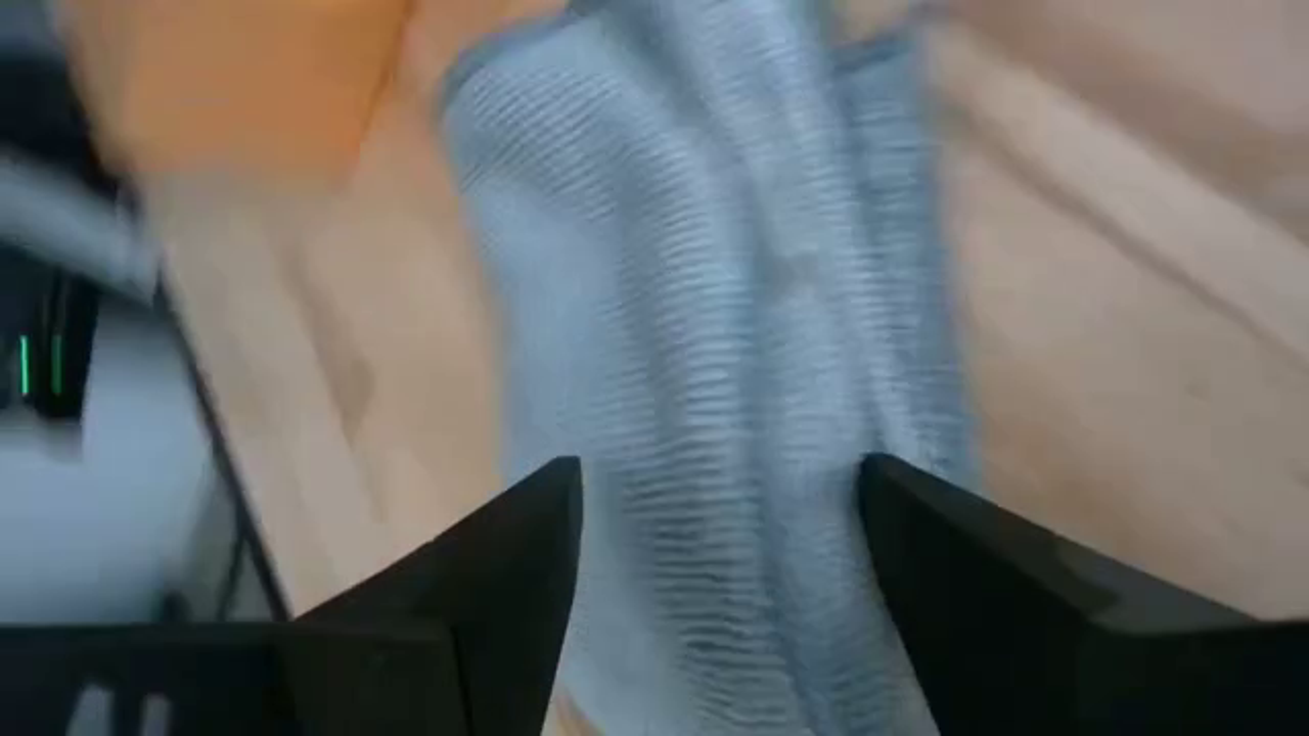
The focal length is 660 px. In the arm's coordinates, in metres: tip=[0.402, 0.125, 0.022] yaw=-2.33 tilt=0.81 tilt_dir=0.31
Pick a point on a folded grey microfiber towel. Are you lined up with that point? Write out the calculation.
Folded grey microfiber towel: pixel (716, 369)
Going straight down, the gripper lands at: (781, 471)
Offset right in the picture ≈ -0.012 m
Offset up in the picture ≈ 0.019 m
Picture right, in the arm's axes = (cos(yaw), sin(yaw)) = (cos(-2.33), sin(-2.33)) = (-0.688, -0.725)
Picture up, in the arm's axes = (-sin(yaw), cos(yaw)) = (0.725, -0.688)
Move = offset right × picture right + offset up × picture up = -0.012 × (-0.688, -0.725) + 0.019 × (0.725, -0.688) = (0.022, -0.004) m
Goal = tip + move = (0.402, 0.125) + (0.022, -0.004) = (0.424, 0.121) m
Length of the move = √(0.022² + (-0.004)²) = 0.022 m
Lined up (within 0.02 m)? 0.022 ≥ 0.02, so no
